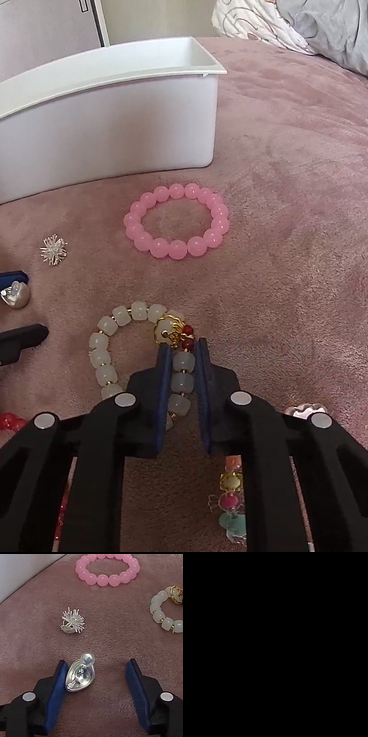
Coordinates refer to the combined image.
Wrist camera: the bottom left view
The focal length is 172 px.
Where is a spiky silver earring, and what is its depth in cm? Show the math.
Location: (73, 621)
Edge pixels: (63, 620), (84, 620)
Size in the image = 84 - 63 = 21 px
Actual size ≈ 1.7 cm
Distance = focal length × actual size / size in the image = 172 × 1.7 / 21 = 13.9 cm
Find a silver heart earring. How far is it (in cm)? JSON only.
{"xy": [81, 676], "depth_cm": 10.4}
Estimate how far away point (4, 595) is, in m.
0.157
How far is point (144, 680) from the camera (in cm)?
8.9
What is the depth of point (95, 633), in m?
0.131
